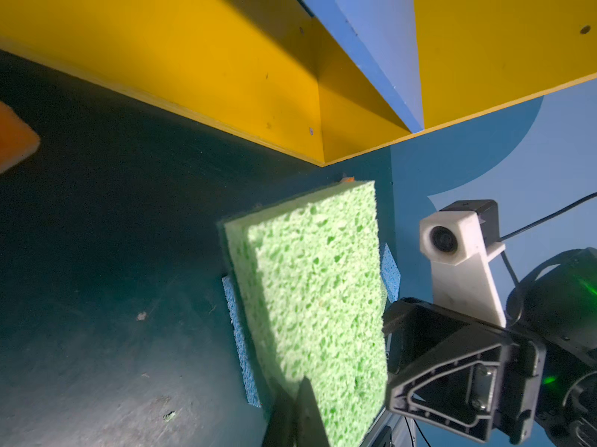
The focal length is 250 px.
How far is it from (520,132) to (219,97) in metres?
0.652

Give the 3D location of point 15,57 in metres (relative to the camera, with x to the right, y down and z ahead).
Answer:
(-0.151, -0.083, 0.138)

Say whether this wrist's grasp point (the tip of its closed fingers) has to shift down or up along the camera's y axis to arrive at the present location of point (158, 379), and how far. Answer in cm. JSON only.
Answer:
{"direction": "down", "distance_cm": 4.7}

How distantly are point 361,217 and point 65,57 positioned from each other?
0.185m

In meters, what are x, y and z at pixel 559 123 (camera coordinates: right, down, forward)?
(0.529, -0.189, 0.536)

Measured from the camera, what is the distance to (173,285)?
188 millimetres

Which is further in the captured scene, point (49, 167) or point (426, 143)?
point (426, 143)

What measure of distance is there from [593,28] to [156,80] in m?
0.351

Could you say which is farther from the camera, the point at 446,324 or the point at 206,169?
the point at 206,169

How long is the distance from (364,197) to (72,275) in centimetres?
16.9

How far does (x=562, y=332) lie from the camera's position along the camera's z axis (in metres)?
0.184

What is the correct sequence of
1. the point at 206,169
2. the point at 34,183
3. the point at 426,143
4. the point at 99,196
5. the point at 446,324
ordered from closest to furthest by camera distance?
1. the point at 34,183
2. the point at 99,196
3. the point at 446,324
4. the point at 206,169
5. the point at 426,143

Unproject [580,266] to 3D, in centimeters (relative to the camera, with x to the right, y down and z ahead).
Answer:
(21.7, 3.1, 19.5)

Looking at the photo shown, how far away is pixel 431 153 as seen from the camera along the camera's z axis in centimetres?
65.6

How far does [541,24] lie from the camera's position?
0.789ft

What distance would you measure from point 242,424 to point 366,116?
0.353 meters

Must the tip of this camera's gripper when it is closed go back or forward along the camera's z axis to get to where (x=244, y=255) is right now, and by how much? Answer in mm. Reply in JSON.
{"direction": "back", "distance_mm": 17}

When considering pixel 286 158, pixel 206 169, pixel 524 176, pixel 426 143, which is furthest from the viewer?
pixel 426 143

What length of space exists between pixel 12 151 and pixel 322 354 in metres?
0.168

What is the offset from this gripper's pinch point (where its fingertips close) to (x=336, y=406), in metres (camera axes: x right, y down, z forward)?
(0.018, 0.012, 0.007)

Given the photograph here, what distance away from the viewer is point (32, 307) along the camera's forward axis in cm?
12.8

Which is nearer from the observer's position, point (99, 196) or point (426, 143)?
point (99, 196)

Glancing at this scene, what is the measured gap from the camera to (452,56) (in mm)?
280

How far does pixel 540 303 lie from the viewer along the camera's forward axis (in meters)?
0.202

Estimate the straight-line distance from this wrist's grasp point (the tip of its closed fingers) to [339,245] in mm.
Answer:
53

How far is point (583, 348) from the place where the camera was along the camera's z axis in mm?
176

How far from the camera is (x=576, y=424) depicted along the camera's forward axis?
0.182 meters
